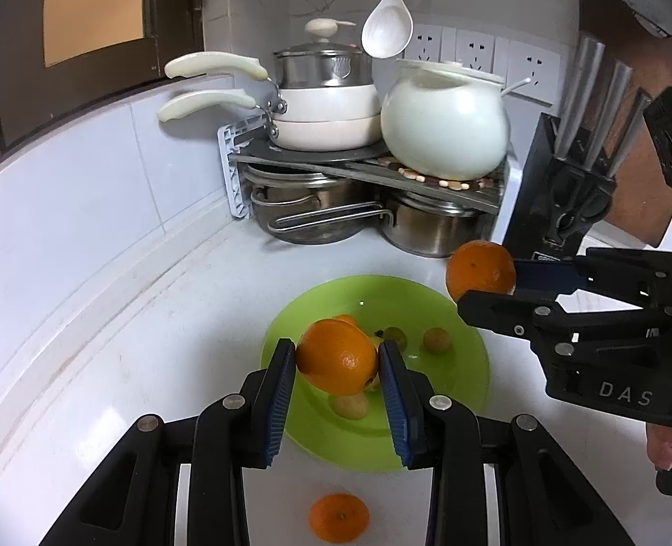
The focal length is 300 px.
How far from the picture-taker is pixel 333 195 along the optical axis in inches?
14.79

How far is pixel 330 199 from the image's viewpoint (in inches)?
14.88

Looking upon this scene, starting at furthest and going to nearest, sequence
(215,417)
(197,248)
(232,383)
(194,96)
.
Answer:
(197,248), (194,96), (232,383), (215,417)

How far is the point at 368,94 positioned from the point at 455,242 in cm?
23.5

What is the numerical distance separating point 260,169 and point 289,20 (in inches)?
10.58

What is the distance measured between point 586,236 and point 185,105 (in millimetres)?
670

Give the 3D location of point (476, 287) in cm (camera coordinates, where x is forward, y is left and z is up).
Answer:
(13.9, -7.2, -0.8)

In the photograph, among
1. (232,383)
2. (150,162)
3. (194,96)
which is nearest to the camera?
(232,383)

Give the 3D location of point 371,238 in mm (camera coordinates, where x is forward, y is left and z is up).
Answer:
(448, -54, 53)

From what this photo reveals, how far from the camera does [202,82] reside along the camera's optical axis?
1.096ft

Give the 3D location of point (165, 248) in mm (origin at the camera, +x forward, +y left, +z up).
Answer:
(375, 246, 36)

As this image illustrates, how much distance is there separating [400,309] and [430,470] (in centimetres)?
17.7

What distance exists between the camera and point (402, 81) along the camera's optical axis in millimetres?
261

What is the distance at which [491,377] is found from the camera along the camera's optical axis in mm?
261

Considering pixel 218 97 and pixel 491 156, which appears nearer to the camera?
pixel 491 156

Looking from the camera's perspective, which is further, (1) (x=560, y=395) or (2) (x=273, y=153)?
(2) (x=273, y=153)

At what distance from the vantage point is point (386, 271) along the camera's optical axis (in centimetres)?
38.9

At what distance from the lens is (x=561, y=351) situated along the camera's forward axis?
0.241ft

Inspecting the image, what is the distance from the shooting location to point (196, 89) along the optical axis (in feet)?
1.089

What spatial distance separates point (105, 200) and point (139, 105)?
0.127 meters

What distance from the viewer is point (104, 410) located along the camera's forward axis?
21.7 centimetres

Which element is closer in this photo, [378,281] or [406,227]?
[378,281]

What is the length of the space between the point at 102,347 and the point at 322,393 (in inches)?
11.21
